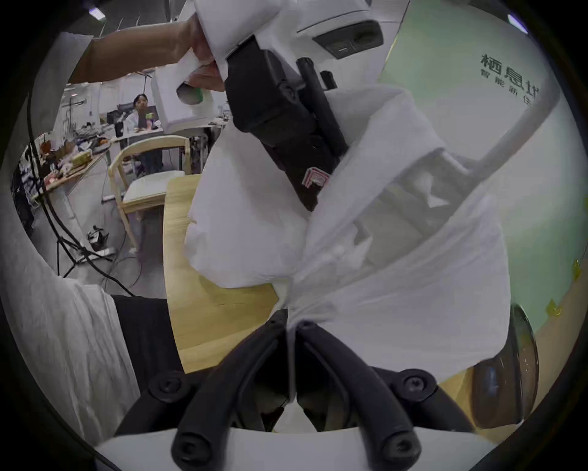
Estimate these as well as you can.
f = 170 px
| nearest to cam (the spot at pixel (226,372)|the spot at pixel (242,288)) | The spot at pixel (226,372) |
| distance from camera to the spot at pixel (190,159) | 93 cm |
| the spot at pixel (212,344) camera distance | 19 cm |
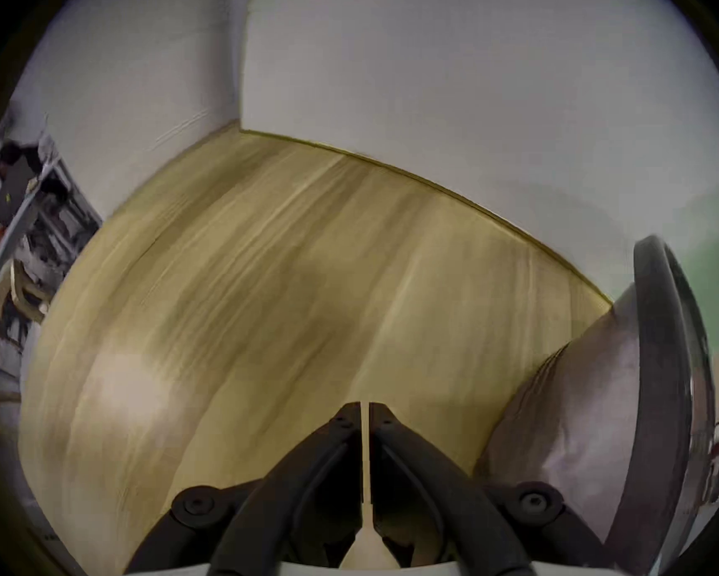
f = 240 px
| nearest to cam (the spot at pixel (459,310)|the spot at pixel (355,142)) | The spot at pixel (459,310) |
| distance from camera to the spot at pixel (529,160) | 19 cm |
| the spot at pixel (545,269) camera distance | 24 cm |
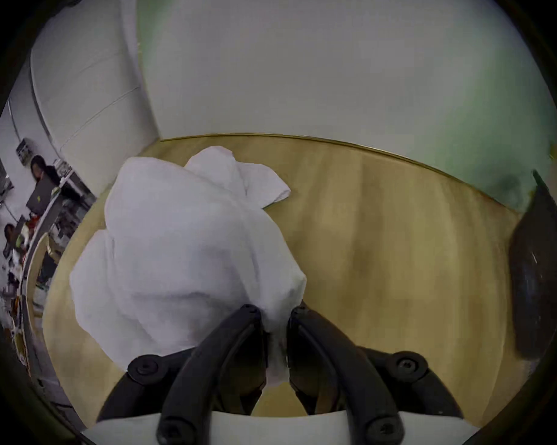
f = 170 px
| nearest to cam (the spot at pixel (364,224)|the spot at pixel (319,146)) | The spot at pixel (364,224) |
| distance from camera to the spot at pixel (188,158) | 31 cm |
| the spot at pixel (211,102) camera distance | 29 cm |
